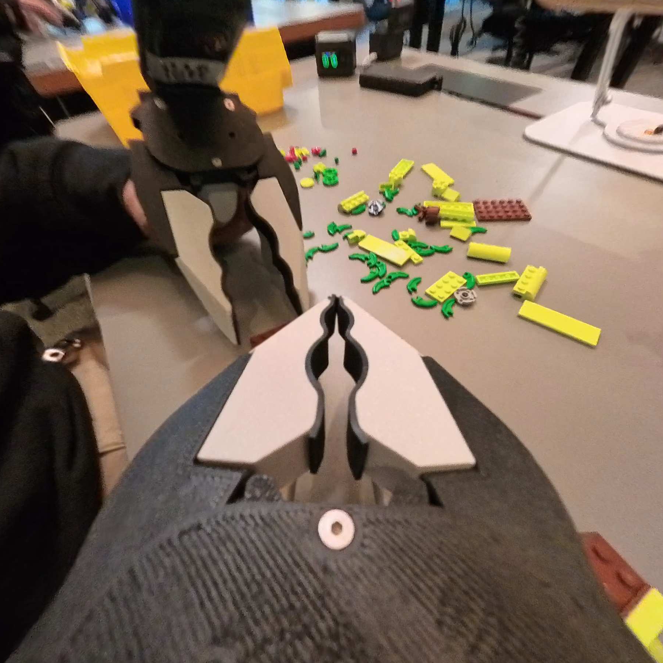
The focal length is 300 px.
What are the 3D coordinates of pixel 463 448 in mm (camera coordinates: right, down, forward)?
(30, 26, 67)

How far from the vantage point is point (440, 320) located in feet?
0.71

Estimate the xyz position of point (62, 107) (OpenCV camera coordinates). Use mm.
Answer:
(-533, -447, 588)

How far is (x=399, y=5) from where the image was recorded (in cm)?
56.4

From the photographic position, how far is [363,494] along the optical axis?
0.509 feet

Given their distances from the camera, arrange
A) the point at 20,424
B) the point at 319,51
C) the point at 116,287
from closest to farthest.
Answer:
the point at 20,424 < the point at 116,287 < the point at 319,51

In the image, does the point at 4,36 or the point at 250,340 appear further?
the point at 4,36

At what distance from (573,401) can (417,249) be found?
0.524 ft

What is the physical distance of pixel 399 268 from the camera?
252 millimetres

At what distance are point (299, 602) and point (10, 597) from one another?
0.582 feet

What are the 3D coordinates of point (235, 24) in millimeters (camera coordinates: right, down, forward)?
(-43, -136, 128)

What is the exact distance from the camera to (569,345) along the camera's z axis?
0.637ft

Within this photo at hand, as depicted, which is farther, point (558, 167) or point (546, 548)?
point (558, 167)

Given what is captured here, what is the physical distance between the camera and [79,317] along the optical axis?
1.24m

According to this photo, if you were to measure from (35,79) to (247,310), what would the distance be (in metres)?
0.70

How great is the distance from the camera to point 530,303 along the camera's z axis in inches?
8.42

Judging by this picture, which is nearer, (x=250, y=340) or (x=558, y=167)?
(x=250, y=340)

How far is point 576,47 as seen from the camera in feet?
8.77

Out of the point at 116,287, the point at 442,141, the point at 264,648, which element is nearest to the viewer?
the point at 264,648

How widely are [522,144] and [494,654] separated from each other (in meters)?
0.48

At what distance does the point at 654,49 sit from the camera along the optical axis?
2565mm

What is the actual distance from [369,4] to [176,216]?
12.723 ft

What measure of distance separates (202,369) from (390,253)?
0.583 ft
